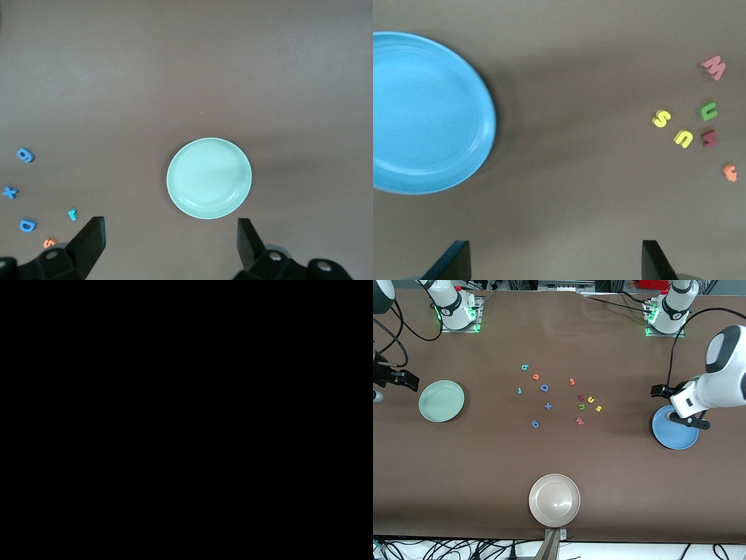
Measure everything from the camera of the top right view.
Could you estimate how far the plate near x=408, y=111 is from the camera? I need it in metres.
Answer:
about 0.359 metres
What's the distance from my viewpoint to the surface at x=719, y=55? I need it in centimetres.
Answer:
about 39.4 centimetres
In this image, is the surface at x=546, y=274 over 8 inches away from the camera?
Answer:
yes
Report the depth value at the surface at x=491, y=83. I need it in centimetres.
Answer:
about 36.6 centimetres
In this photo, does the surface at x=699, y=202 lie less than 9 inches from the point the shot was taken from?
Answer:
no
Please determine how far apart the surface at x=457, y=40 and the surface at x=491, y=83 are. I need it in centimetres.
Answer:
about 6.1 centimetres
